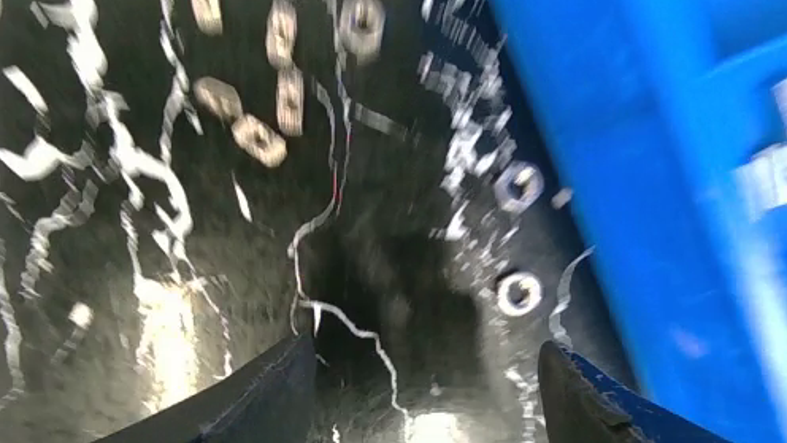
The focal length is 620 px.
**To set a cup down as far from the bright blue rectangular plastic tray @ x=656, y=11 as possible, which side of the image should it go on, right or left?
1) right
2) left**
2

**Rotating the image by a full turn, which half holds the silver nut @ x=521, y=183, left or right?
1) right
2) left**
1

**Tapping the silver nut @ x=521, y=183 on its right edge sends it which way, away from the centre or toward the centre of the image?
1) away from the centre
2) toward the centre**
2

